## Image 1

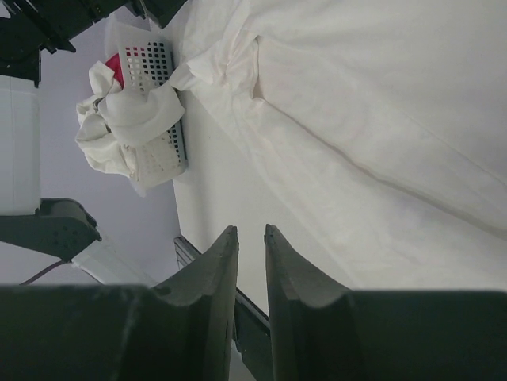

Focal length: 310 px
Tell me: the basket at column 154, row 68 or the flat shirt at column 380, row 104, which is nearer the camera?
the flat shirt

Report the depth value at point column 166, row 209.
903 mm

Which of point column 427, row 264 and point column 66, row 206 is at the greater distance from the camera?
point column 66, row 206

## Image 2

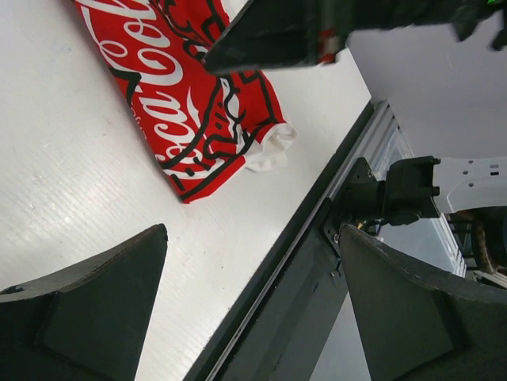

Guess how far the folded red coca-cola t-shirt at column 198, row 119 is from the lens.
312 mm

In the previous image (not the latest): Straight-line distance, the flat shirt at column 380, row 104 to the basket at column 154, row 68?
497 mm

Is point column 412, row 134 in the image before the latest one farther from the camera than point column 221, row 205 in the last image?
no

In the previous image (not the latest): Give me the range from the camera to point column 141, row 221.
871 mm

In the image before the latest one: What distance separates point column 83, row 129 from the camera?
653 mm

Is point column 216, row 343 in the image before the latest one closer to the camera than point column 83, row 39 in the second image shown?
yes

